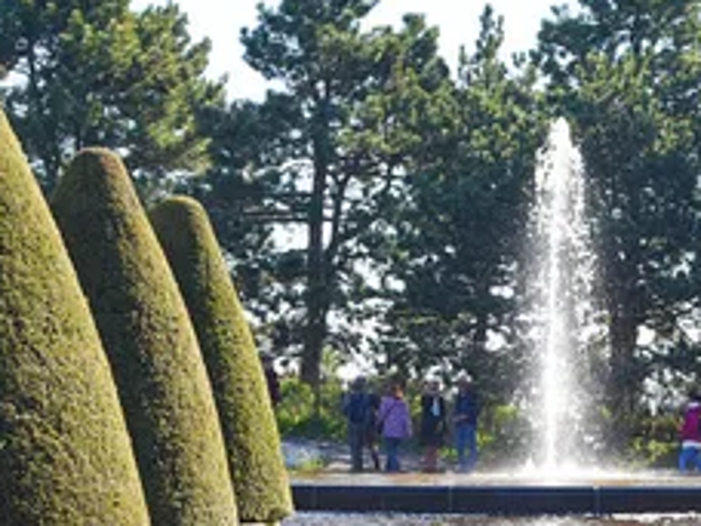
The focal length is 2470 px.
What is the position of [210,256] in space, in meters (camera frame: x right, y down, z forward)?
(-1.40, -0.06, 25.03)

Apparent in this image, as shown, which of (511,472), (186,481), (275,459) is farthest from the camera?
(511,472)

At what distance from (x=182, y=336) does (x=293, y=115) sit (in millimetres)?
39343

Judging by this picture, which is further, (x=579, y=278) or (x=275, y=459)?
(x=579, y=278)

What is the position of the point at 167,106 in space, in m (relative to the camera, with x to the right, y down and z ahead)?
(-4.41, -3.79, 60.73)

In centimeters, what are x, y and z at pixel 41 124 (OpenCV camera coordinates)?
(-717, -321, 5867)

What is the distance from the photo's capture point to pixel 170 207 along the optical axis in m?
25.1

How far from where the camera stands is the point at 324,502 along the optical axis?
106ft

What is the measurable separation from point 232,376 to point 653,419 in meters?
29.8

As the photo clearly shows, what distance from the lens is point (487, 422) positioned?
182 feet

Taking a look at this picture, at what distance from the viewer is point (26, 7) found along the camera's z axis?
196 ft

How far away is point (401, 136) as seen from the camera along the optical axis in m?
59.1

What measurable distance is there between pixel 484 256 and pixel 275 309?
900 centimetres

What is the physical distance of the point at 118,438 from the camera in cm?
1603

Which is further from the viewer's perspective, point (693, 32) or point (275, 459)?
point (693, 32)

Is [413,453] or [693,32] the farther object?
[693,32]

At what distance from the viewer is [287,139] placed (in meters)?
60.2

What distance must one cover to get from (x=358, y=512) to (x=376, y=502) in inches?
15.5

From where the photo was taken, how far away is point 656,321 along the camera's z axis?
54.8 metres

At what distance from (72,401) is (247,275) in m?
44.9

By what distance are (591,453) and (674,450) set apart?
8.12 feet

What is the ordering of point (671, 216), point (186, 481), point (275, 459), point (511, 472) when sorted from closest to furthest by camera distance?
point (186, 481), point (275, 459), point (511, 472), point (671, 216)

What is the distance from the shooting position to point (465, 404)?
42.7 metres
